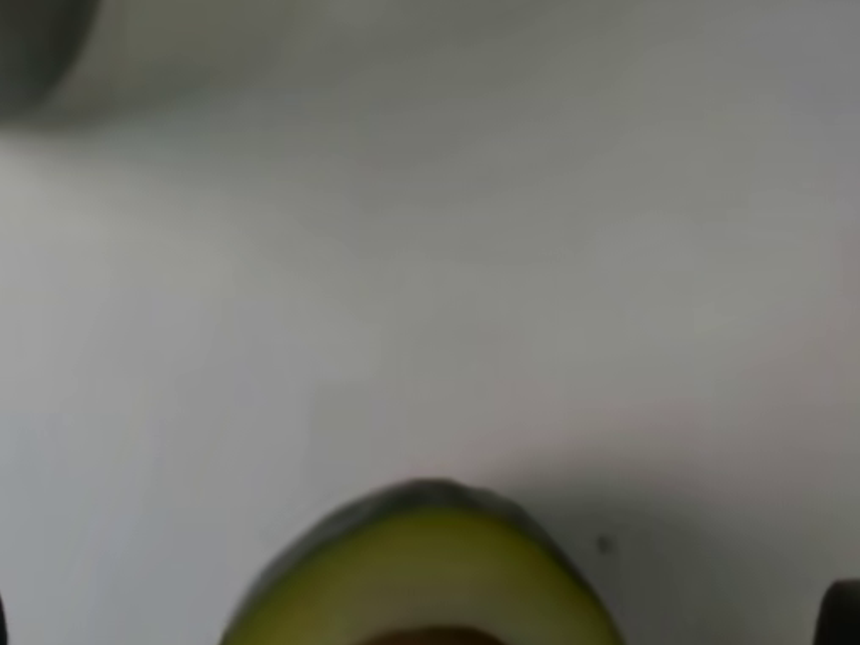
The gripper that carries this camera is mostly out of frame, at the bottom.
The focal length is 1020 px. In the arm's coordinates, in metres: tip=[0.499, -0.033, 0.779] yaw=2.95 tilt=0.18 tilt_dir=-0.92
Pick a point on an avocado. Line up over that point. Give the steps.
Avocado: at (410, 573)
Where the gripper would land: (421, 543)
Gap right in the image: about -0.001 m
Gap up in the image: about -0.004 m
Image right, in the arm's axes = (cos(yaw), sin(yaw)) = (cos(2.95), sin(2.95)) = (-0.982, 0.190)
Image up, in the arm's axes = (-sin(yaw), cos(yaw)) = (-0.190, -0.982)
Move = gap right * image right + gap up * image up = -0.001 * (-0.982, 0.190) + (-0.004) * (-0.190, -0.982) = (0.002, 0.004) m
New position = tip + move = (0.499, -0.033) + (0.002, 0.004) = (0.501, -0.029) m
Distance to move = sqrt(0.002^2 + 0.004^2) = 0.004 m
Already lined up (within 0.02 m)? 0.004 < 0.02, so yes
